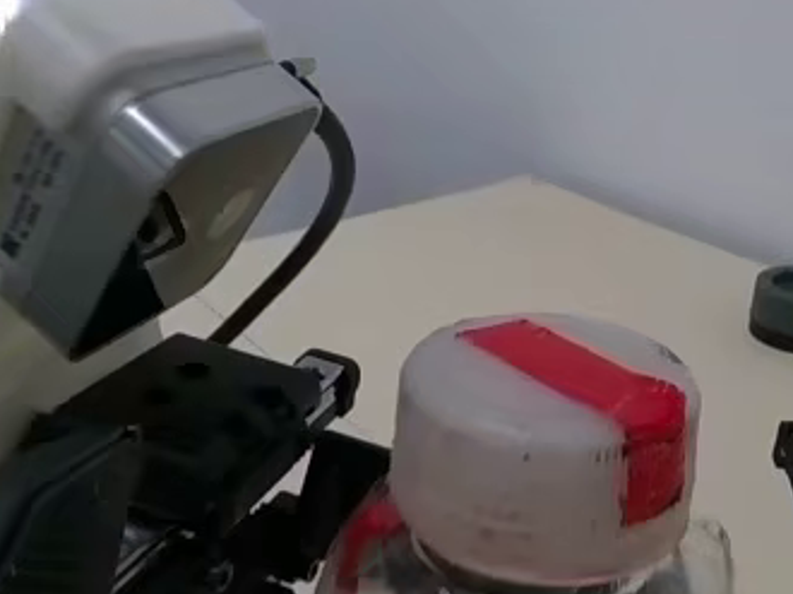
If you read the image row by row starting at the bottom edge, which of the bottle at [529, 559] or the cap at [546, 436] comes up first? The bottle.
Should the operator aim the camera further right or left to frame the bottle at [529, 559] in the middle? Right.
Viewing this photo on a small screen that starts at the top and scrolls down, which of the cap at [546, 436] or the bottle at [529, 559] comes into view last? The bottle.
